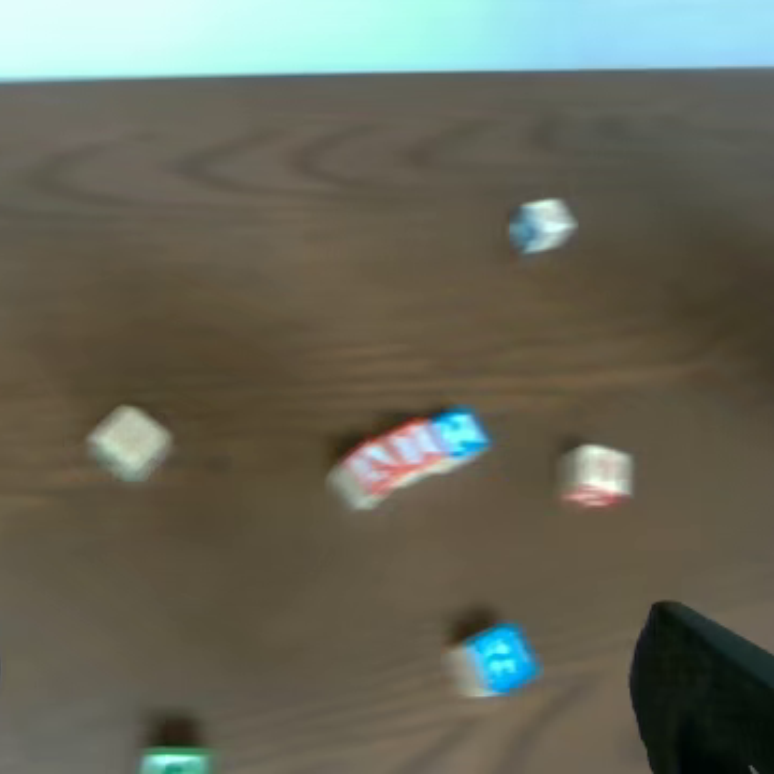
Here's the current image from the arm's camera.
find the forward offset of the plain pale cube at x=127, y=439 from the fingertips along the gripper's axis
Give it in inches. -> ~11.1 inches
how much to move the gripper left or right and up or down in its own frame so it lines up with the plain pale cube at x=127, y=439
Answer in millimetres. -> left: 106 millimetres; down: 135 millimetres
